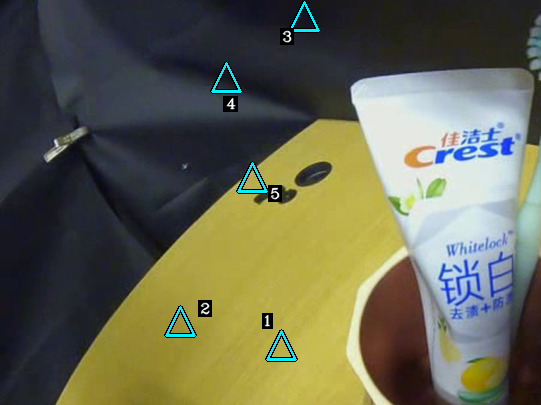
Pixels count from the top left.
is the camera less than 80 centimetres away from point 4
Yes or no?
Yes
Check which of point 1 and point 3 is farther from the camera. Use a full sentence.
Ranking point 1 and point 3 by depth, the farther comes out as point 3.
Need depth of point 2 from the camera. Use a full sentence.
Judging by eye, point 2 is 46.6 centimetres from the camera.
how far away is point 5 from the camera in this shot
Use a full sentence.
Point 5 appears at a camera distance of 63.9 centimetres.
